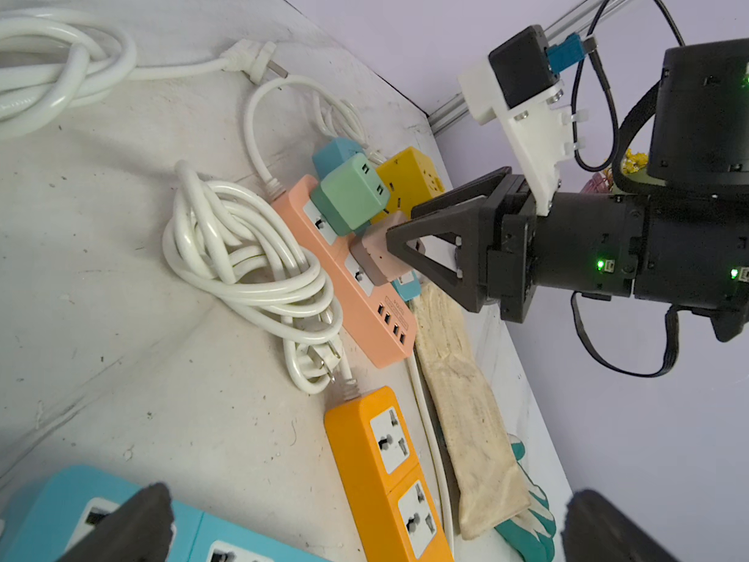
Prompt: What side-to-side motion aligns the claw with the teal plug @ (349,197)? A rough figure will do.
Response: Left 2cm

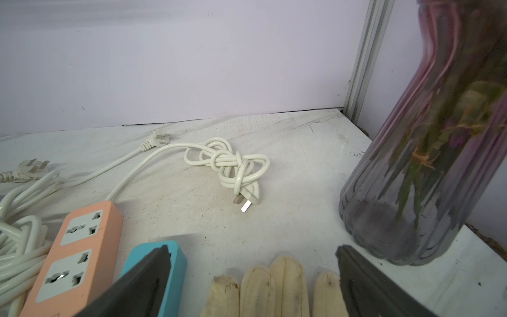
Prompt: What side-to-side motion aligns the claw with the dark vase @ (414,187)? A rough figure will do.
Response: Right 14cm

